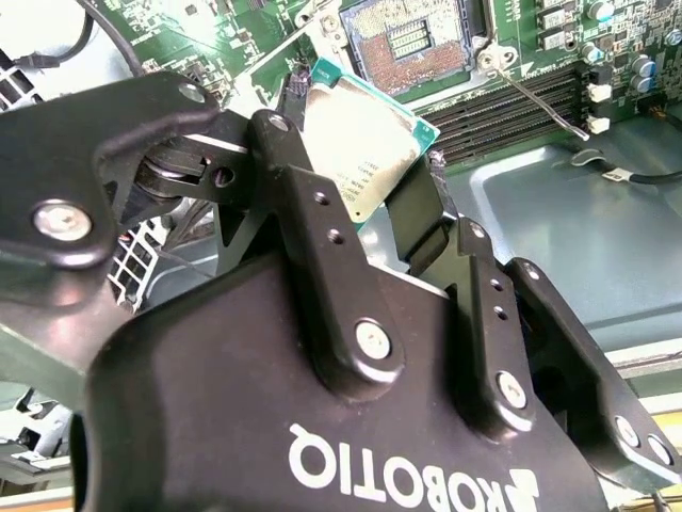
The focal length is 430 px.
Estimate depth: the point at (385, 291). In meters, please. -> 0.090
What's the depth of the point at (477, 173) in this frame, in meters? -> 0.267
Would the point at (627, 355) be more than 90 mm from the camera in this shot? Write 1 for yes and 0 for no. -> 1
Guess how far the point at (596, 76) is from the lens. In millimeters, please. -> 215
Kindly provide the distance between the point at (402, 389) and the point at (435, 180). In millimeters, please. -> 95
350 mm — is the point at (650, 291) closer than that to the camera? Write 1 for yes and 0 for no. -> 1
